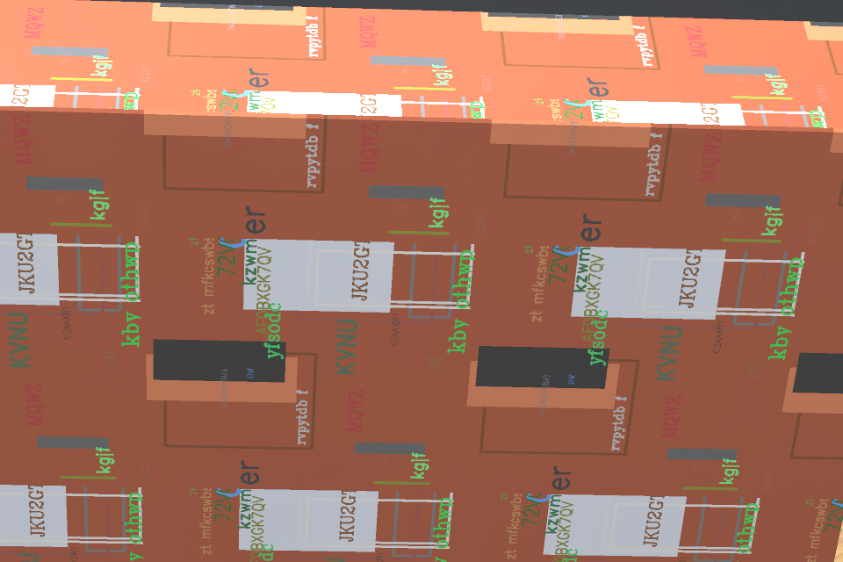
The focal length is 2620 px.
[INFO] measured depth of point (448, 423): 0.73 meters
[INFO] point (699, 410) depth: 0.73 meters
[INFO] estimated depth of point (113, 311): 0.70 meters
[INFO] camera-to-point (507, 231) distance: 0.69 meters
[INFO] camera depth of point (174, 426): 0.72 meters
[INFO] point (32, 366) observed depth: 0.71 meters
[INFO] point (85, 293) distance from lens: 0.69 meters
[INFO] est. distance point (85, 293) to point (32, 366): 0.03 meters
